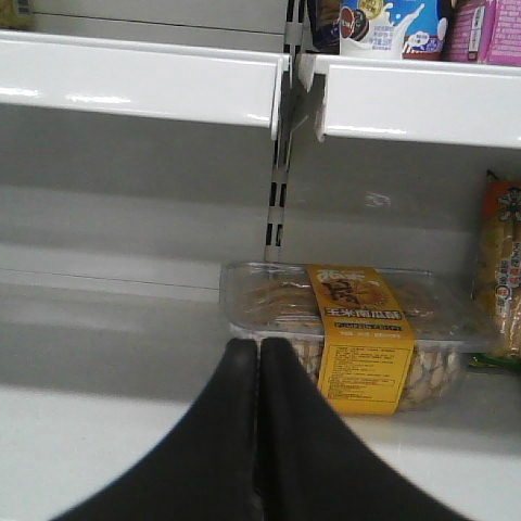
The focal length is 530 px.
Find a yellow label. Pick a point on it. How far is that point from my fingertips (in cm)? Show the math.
Where the fingertips would meet: pixel (260, 377), depth ≈ 12.0 cm
Yellow label: pixel (370, 339), depth ≈ 43.0 cm
Forward = object depth - fingertip depth = 43.0 - 12.0 = 31.0 cm
Right of the fingertips ≈ 8.8 cm
Down from the fingertips ≈ 4.6 cm
Distance = √(forward² + right² + down²) = √(31.0² + 8.8² + 4.6²) = 32.6 cm
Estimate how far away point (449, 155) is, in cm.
58.6
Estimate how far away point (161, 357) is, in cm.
54.8
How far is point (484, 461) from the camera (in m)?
0.435
